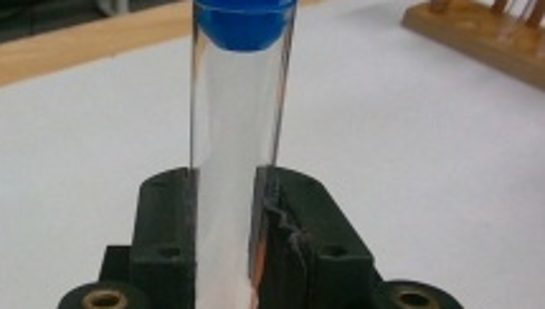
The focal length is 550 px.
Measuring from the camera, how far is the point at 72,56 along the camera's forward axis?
0.41 meters

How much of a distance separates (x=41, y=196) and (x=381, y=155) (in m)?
0.19

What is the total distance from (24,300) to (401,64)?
1.029 ft

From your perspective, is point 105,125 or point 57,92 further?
point 57,92

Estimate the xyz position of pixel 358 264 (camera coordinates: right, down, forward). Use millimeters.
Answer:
(11, 15, 77)

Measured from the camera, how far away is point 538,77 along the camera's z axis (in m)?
0.42

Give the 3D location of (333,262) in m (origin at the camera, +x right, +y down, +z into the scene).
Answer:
(0.008, 0.015, 0.075)

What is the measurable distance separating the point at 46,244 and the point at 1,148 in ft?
0.27

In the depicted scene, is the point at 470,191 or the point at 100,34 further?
the point at 100,34

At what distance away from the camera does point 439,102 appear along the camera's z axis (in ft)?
1.27

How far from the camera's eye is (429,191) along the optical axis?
0.31 meters

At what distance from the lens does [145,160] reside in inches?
11.58

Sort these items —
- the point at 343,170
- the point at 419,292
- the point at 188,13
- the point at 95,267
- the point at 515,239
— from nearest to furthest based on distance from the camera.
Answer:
the point at 419,292 → the point at 95,267 → the point at 515,239 → the point at 343,170 → the point at 188,13

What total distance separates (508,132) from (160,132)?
0.21m

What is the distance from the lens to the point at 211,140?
0.234 ft

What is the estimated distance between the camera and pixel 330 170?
0.31 meters

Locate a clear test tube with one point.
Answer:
[229, 208]

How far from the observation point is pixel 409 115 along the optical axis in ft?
1.21
